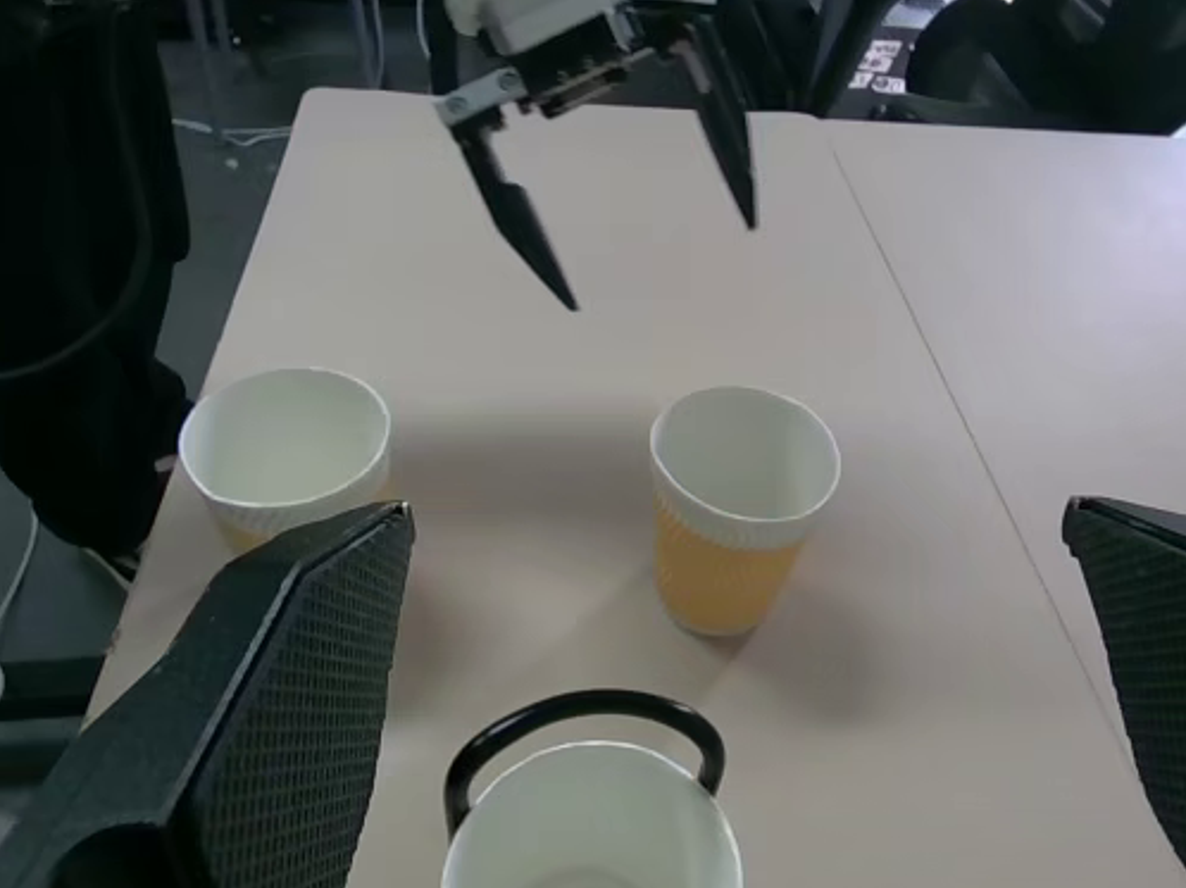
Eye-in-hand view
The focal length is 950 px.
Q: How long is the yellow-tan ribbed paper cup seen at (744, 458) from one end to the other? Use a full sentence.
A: Measured end to end, the yellow-tan ribbed paper cup seen at (744, 458) is approximately 9.7 cm.
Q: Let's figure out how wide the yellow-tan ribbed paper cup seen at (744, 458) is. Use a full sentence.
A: The yellow-tan ribbed paper cup seen at (744, 458) has a width of 6.2 cm.
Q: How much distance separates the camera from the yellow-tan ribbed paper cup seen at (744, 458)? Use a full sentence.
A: The camera is separated from the yellow-tan ribbed paper cup seen at (744, 458) by 39.0 cm.
